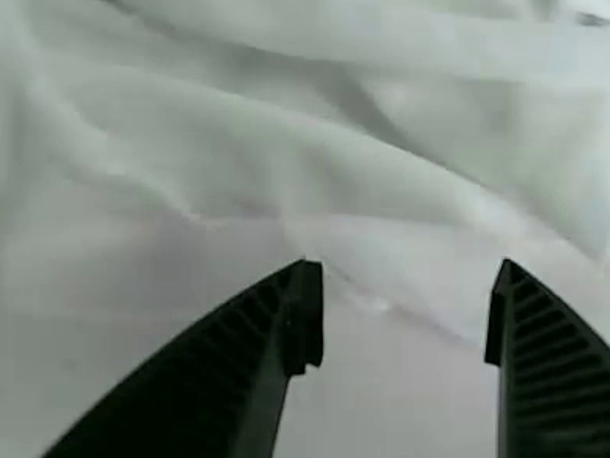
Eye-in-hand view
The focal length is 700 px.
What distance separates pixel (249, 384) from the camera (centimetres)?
About 10 cm.

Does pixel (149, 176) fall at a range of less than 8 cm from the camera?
No.

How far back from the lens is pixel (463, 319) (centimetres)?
I'd say 18 cm.

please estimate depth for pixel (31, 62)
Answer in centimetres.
Approximately 20 cm.

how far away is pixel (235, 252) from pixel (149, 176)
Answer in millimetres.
About 31 mm.

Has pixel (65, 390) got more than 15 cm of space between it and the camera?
Yes.

